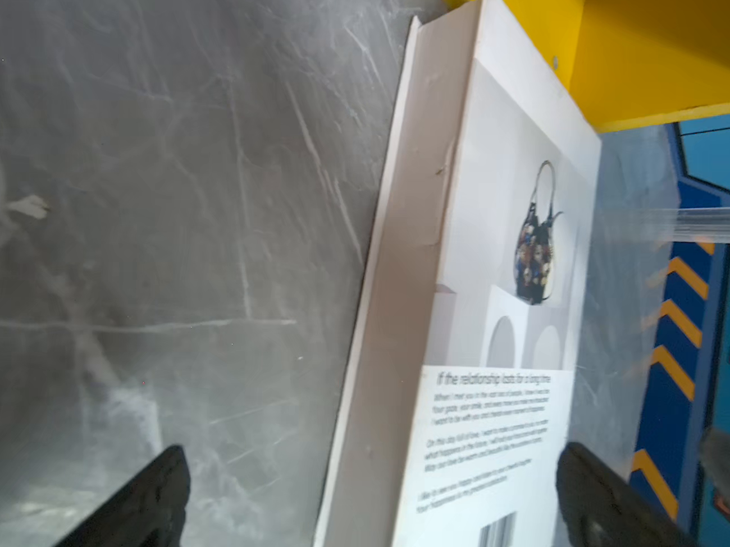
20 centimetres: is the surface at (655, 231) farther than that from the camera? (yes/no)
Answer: yes
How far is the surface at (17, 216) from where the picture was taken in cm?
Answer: roughly 10.2 centimetres
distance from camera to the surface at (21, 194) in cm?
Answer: roughly 10.2 centimetres
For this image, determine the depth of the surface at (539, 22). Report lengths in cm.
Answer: roughly 24.9 centimetres
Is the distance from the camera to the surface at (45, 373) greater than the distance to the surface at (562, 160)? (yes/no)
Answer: no
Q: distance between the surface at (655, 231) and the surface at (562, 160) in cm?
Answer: roughly 46.1 centimetres
